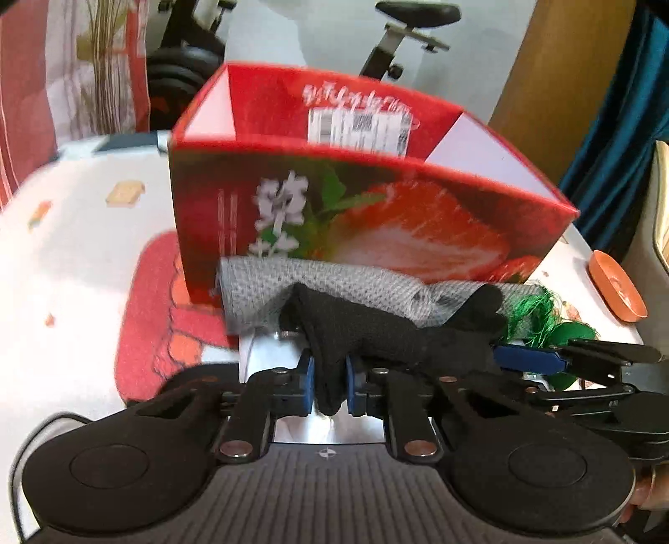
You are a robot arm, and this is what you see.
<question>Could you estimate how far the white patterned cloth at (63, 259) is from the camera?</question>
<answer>Its depth is about 20.9 centimeters.</answer>
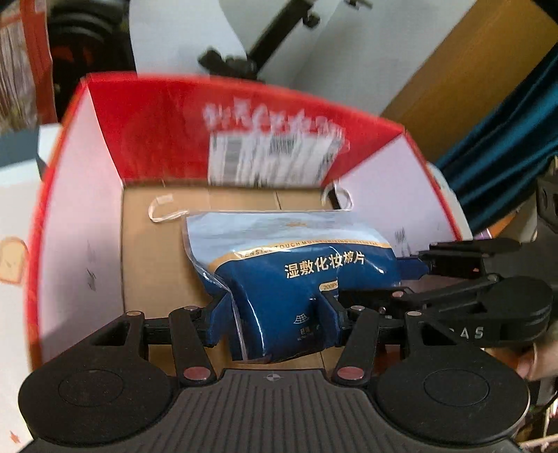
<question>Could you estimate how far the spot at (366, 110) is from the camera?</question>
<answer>Its depth is about 67.3 centimeters.</answer>
